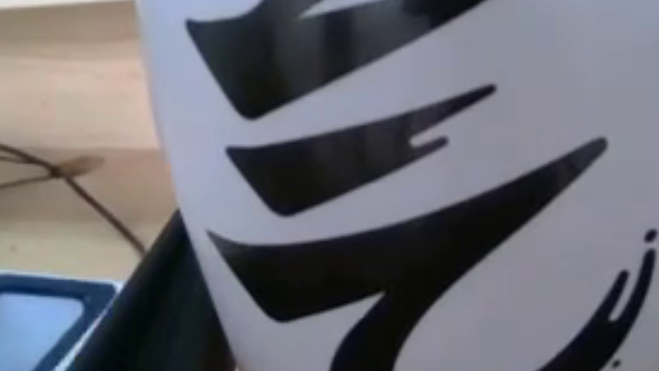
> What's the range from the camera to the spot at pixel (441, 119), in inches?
2.6 inches.
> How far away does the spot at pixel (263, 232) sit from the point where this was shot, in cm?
7.8 centimetres.
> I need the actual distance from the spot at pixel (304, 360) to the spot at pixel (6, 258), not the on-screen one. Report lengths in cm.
55.0 centimetres.
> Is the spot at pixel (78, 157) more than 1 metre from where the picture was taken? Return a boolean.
False
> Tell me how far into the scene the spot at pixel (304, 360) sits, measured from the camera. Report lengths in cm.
8.2 centimetres.
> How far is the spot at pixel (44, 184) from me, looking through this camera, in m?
0.707 metres.
